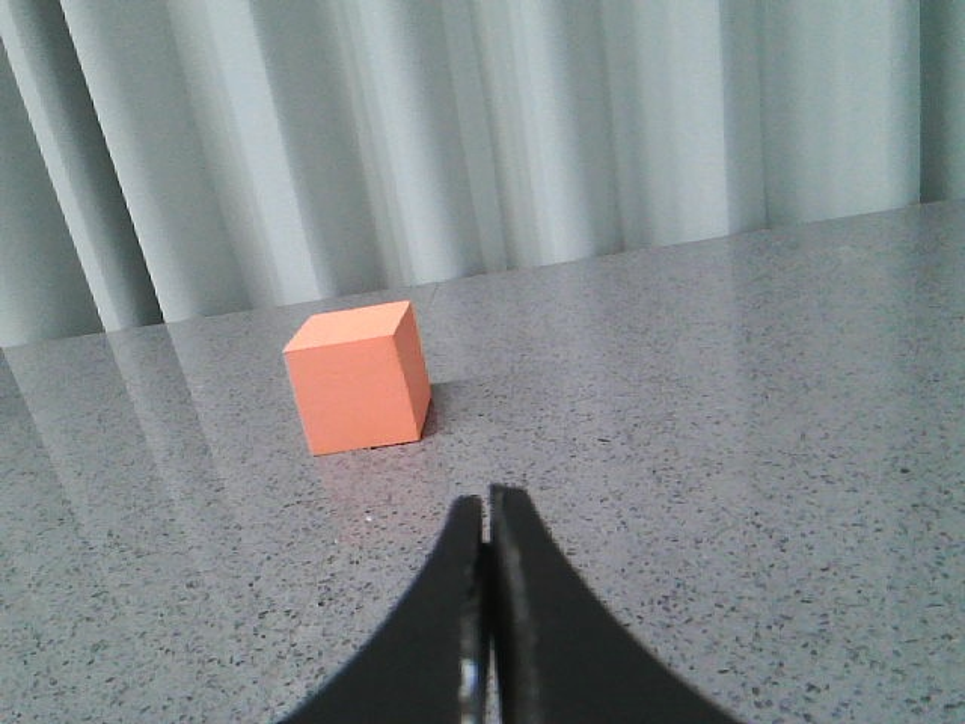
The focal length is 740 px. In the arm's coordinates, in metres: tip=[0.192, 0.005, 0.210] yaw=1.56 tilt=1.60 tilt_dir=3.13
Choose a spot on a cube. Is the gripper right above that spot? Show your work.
Cube: at (356, 365)
Where the gripper would land: below the picture
Offset right in the picture ~ -0.080 m
Offset up in the picture ~ 0.259 m
Picture right, in the arm's axes = (cos(yaw), sin(yaw)) = (cos(1.56), sin(1.56)) = (0.011, 1.000)
Picture up, in the arm's axes = (-sin(yaw), cos(yaw)) = (-1.000, 0.011)
Move = offset right * picture right + offset up * picture up = -0.080 * (0.011, 1.000) + 0.259 * (-1.000, 0.011) = (-0.260, -0.077) m
New position = tip + move = (0.192, 0.005) + (-0.260, -0.077) = (-0.068, -0.072) m
Length of the move = sqrt((-0.260)**2 + (-0.077)**2) = 0.271 m
Lined up (within 0.02 m)? 0.271 >= 0.02, so no
